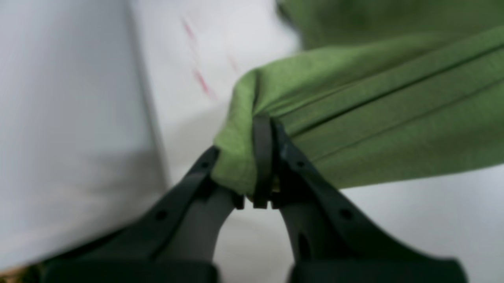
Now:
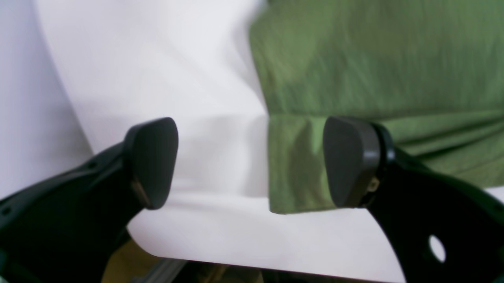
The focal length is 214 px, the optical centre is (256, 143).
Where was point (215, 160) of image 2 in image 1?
[272, 225]
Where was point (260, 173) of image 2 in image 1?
hidden
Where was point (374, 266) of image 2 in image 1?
out of view
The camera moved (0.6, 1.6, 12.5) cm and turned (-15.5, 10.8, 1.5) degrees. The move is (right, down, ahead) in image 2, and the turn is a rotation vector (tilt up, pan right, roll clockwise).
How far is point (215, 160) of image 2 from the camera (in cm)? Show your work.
Same point in image 1: (272, 225)
Lens distortion: small
Without the rotation = (272, 225) rotated by (15.5, -10.8, -1.5) degrees = (233, 164)
Disparity in x = 233 - 215 = 18 px
Pixels from centre = 233 - 256 = -23 px
Depth = (focal length × move right - pixels from centre × move ahead) / disparity = (214 × 0.6 - (-23) × 12.5) / 18 = (128.4 - (-287.5)) / 18 = 415.9 / 18 = 23.1 cm
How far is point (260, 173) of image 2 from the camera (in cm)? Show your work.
Same point in image 1: hidden, so can't triangulate
Depth by eye ≈ 21.9 cm
